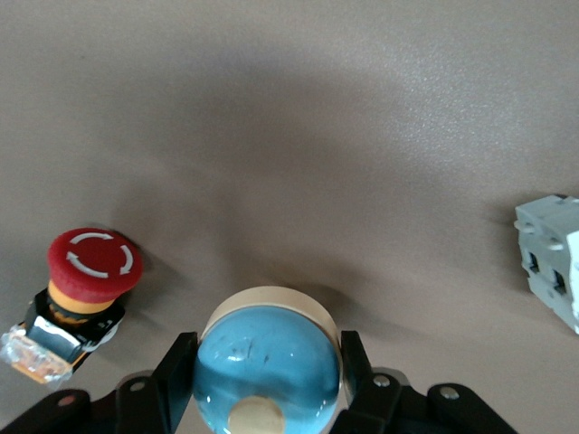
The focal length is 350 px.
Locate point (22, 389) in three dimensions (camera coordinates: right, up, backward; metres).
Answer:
(-0.158, -0.100, -0.204)

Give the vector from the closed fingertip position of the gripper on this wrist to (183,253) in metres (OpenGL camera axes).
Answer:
(-0.040, 0.043, -0.002)

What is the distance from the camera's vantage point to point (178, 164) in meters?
0.15

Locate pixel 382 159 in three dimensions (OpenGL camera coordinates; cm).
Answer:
(3.7, 2.4, -14.2)

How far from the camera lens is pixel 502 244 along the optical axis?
0.15 m

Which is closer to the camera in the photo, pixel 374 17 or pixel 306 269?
pixel 374 17

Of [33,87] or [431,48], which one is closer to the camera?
[431,48]

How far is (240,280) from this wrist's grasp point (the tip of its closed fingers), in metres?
0.03

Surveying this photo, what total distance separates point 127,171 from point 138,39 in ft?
0.18

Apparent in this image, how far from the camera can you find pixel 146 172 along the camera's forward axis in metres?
0.15

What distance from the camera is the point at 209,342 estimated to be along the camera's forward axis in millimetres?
131

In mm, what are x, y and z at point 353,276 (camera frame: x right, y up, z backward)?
(28, -26, -159)

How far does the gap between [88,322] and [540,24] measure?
8.63 inches

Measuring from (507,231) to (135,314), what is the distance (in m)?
0.18

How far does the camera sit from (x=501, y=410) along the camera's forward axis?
17.1 cm

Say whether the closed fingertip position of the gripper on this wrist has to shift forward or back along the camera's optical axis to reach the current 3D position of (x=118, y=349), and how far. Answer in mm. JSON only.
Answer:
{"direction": "forward", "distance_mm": 24}

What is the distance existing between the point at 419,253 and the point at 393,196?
0.03 metres

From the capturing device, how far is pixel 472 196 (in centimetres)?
14.2

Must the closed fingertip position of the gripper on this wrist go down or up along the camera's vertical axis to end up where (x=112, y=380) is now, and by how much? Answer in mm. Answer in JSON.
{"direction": "down", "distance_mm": 31}

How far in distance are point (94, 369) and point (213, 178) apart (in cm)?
13.4

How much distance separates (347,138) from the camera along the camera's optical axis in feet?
0.46

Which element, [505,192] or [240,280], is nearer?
[505,192]

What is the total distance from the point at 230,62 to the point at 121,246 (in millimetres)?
96

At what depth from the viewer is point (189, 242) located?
163 mm

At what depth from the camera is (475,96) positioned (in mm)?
131
